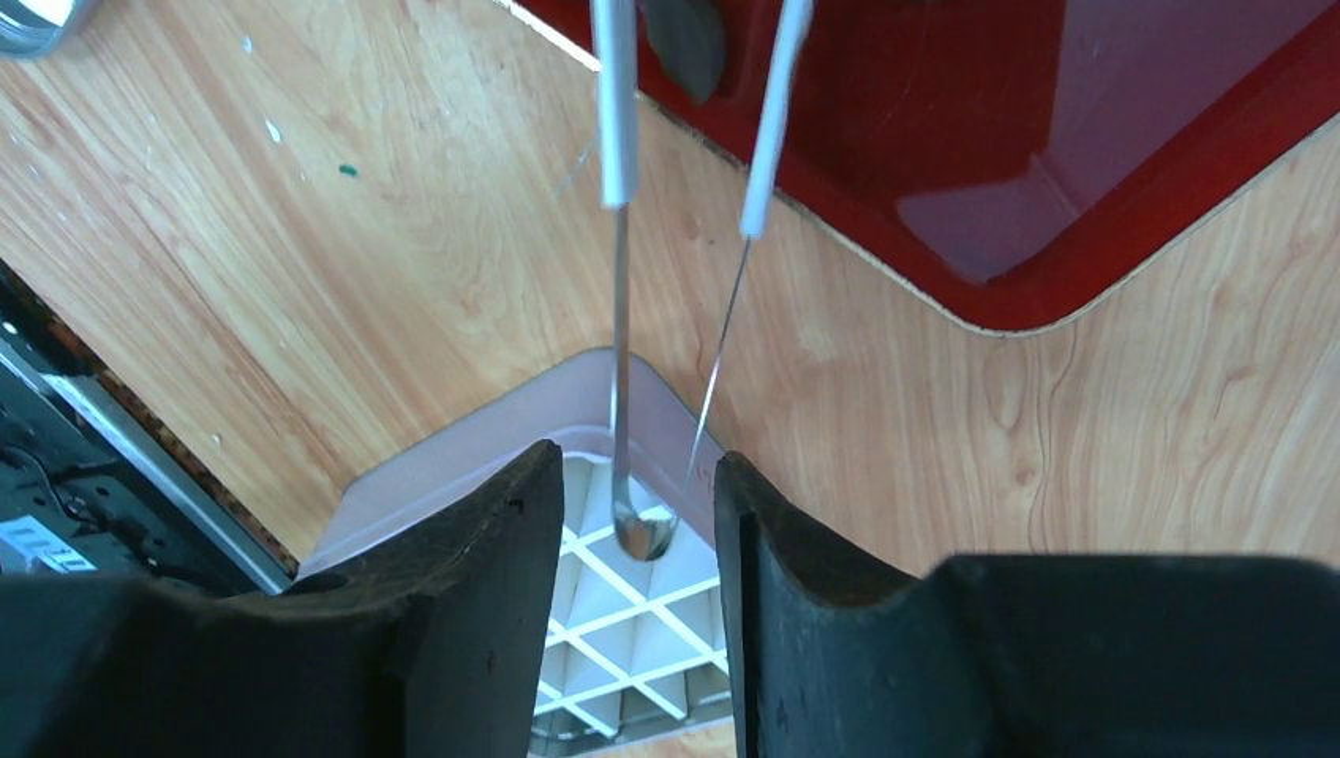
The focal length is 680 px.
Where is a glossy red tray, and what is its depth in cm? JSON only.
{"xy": [1026, 133], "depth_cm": 20.1}
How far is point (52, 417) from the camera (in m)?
0.32
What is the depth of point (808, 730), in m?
0.06
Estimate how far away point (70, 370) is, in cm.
30.2
